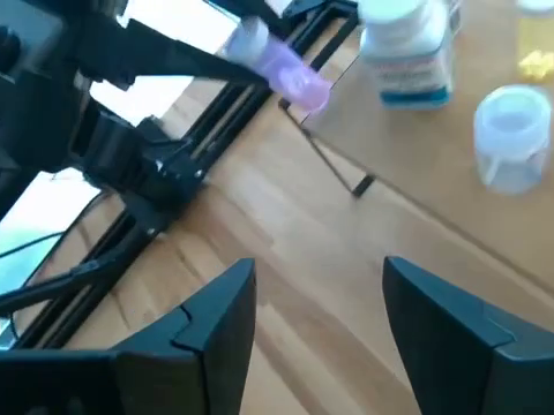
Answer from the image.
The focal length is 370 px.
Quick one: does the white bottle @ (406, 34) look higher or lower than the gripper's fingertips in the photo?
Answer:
higher
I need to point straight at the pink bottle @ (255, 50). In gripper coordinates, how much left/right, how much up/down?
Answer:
left by 3.0 cm and up by 6.6 cm
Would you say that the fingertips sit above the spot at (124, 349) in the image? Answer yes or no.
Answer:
yes
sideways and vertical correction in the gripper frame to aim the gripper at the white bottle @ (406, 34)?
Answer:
right by 5.4 cm and up by 7.4 cm
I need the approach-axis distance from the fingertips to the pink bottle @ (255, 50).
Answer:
14.0 cm
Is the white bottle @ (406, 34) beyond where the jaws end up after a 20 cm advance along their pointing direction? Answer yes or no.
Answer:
no
